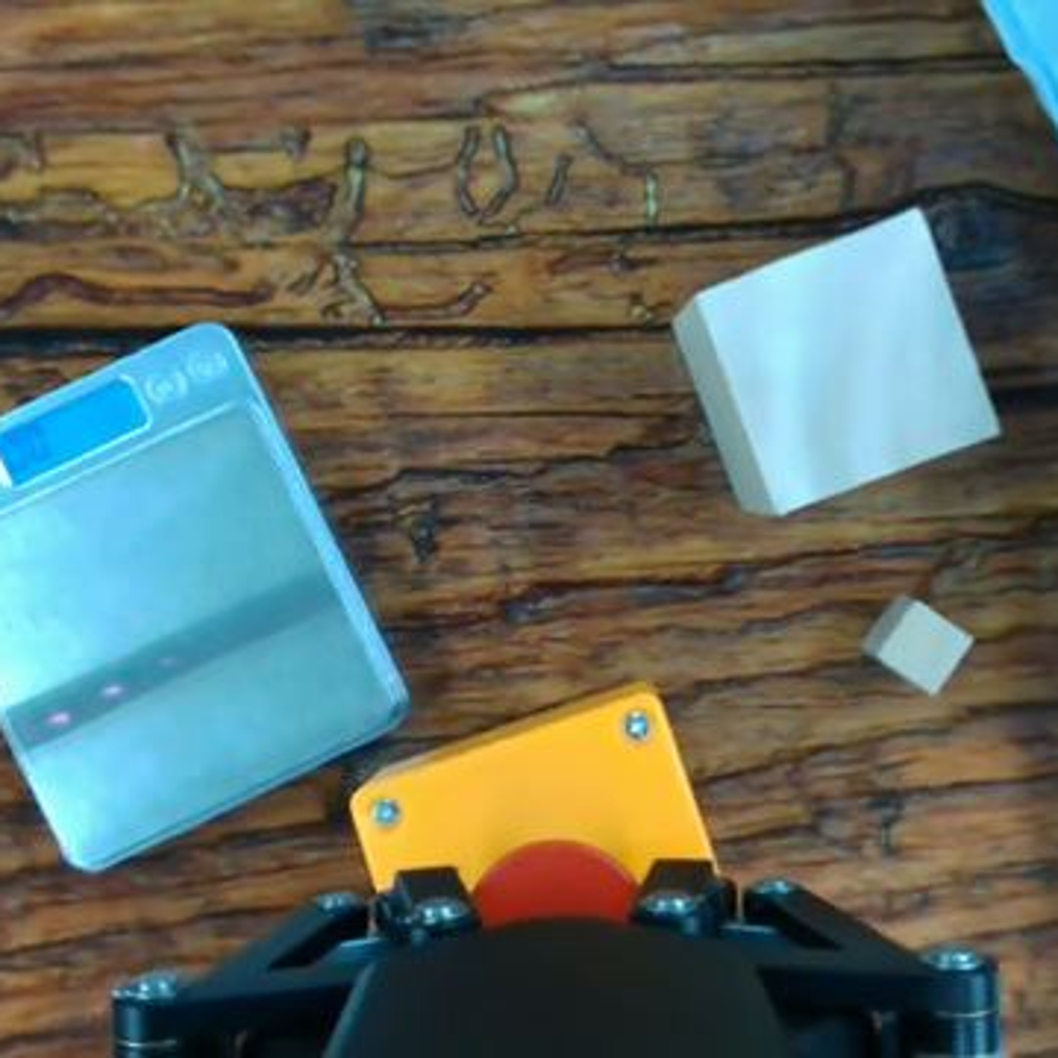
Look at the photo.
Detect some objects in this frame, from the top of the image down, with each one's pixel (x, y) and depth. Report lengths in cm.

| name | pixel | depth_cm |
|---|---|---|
| large white cube | [841, 365] | 32.8 |
| small wooden cube | [915, 642] | 37.3 |

